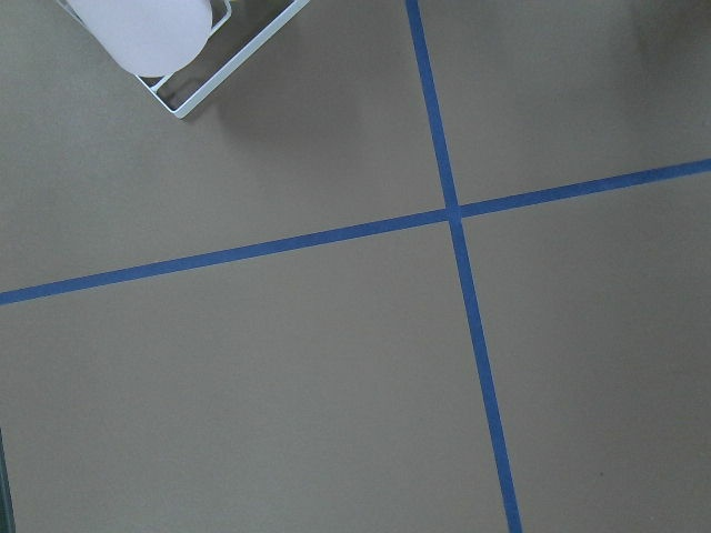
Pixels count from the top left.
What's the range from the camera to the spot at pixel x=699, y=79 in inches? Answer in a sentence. Measured from the camera, the spot at pixel x=699, y=79 is 15.8 in away.
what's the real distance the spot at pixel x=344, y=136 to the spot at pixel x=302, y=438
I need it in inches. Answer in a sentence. The vector from the spot at pixel x=344, y=136 to the spot at pixel x=302, y=438 has a length of 9.6 in.
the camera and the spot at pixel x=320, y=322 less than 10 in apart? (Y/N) N
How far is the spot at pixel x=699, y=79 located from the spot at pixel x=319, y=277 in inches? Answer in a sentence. The direct distance between the spot at pixel x=699, y=79 and the spot at pixel x=319, y=277 works out to 13.2 in.
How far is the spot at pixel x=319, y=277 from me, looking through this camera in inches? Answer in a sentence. The distance from the camera to the spot at pixel x=319, y=277 is 16.3 in.
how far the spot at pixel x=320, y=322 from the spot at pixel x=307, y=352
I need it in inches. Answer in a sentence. The spot at pixel x=320, y=322 and the spot at pixel x=307, y=352 sit about 1.0 in from each other.
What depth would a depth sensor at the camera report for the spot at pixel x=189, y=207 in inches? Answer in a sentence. Along the camera's viewing axis, the spot at pixel x=189, y=207 is 16.6 in out.
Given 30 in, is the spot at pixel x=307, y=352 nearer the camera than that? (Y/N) Y
